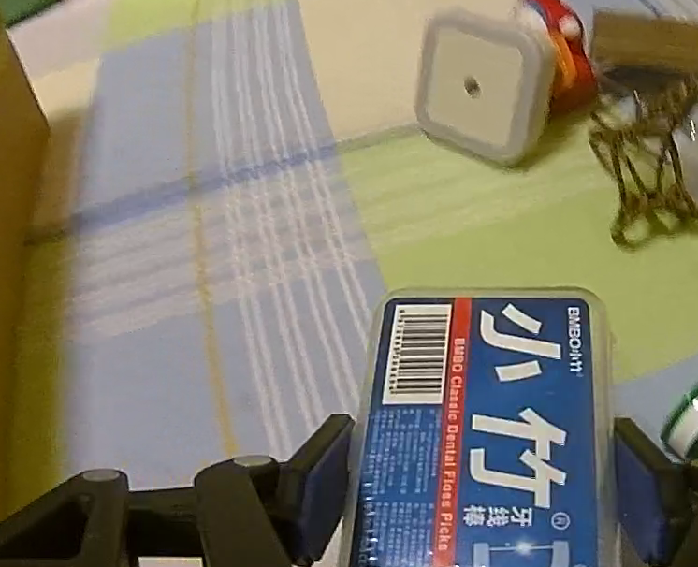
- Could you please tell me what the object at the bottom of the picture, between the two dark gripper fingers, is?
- It is a blue box of BMBO Classic Dental Floss Picks.
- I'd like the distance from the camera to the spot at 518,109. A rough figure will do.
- approx. 305 mm
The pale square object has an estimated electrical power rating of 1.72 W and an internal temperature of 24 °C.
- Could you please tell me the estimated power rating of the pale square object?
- 1.72 W
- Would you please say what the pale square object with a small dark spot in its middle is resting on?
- It is resting on a patterned cloth with blue, green and cream areas.
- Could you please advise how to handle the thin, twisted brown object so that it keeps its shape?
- Grip it lightly and avoid squeezing, as its thin, open structure could bend or break.
